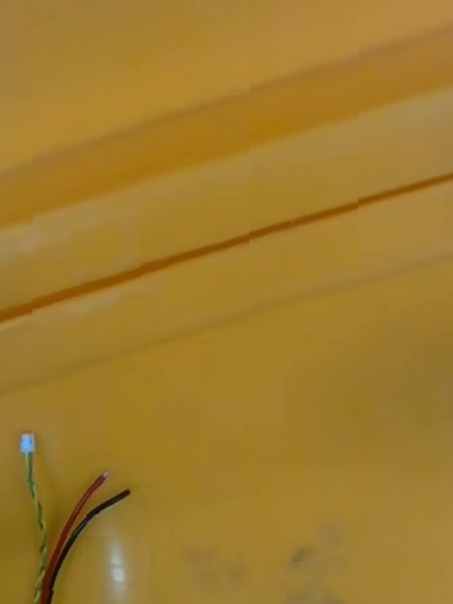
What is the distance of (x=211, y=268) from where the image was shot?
0.126 m

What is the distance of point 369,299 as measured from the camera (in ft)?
0.657

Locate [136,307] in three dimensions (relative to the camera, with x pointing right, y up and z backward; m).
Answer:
(-0.017, -0.001, -0.129)

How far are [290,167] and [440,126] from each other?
26mm

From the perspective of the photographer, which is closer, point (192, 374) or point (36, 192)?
point (36, 192)

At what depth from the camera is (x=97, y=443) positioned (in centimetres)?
21.2

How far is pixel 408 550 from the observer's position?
0.760 feet

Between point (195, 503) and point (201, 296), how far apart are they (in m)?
0.116

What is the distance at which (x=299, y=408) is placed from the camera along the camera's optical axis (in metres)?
0.211

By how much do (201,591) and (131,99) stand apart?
167 mm

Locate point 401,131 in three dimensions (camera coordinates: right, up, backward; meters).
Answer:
(0.030, 0.029, -0.120)

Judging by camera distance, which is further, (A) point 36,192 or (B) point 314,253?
(A) point 36,192

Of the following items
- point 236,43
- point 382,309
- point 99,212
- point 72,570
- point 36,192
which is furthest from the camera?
point 72,570

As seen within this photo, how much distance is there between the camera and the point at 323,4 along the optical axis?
0.173 m

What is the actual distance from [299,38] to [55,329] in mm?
99

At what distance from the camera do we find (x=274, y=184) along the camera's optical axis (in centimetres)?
12.2

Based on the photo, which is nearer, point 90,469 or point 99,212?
point 99,212

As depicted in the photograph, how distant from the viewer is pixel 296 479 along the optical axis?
0.720 feet

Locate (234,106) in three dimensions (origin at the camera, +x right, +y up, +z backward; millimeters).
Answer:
(2, 49, -174)

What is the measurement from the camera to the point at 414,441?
0.712 feet

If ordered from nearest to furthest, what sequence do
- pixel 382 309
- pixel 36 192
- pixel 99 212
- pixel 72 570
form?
pixel 99 212 < pixel 36 192 < pixel 382 309 < pixel 72 570

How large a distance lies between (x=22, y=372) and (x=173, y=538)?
118mm

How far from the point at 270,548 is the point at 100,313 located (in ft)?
0.449
